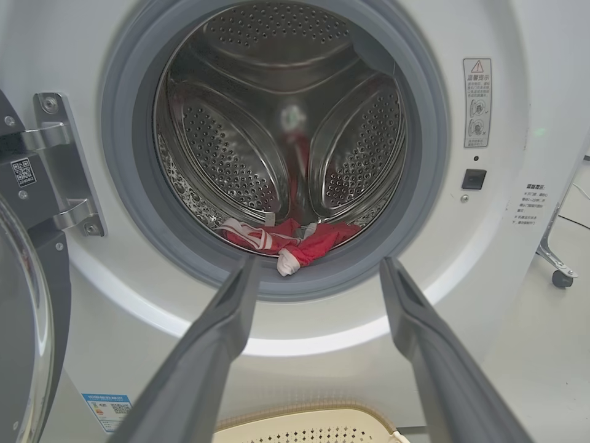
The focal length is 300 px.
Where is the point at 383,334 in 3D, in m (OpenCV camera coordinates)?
(0.113, 0.146, 0.368)

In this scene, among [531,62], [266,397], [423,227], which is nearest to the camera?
[531,62]

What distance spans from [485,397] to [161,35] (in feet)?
1.01

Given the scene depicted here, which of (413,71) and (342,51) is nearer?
(413,71)

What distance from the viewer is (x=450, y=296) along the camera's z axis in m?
0.34

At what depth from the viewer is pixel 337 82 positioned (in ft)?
1.87

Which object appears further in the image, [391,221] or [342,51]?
[342,51]

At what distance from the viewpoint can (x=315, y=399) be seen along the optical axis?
424 mm

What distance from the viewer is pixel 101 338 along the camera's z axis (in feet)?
1.24

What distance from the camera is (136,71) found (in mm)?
267

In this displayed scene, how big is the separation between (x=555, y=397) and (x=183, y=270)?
2.512ft

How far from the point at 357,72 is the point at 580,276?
1072mm

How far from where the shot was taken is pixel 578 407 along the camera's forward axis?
20.49 inches

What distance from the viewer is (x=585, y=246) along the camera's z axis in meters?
1.14

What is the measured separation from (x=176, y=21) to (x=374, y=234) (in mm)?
279

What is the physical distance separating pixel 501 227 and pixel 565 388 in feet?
1.88

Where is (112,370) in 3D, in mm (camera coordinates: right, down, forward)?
(-240, 196, 402)

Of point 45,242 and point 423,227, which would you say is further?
point 423,227

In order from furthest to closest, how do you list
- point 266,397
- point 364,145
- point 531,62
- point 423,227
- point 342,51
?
point 364,145 > point 342,51 > point 266,397 > point 423,227 > point 531,62

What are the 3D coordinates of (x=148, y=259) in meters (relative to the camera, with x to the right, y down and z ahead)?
(-0.163, 0.045, 0.351)

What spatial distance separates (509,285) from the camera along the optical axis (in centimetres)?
33.4

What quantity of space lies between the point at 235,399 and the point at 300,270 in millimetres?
215

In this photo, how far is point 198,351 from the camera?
7.0 centimetres
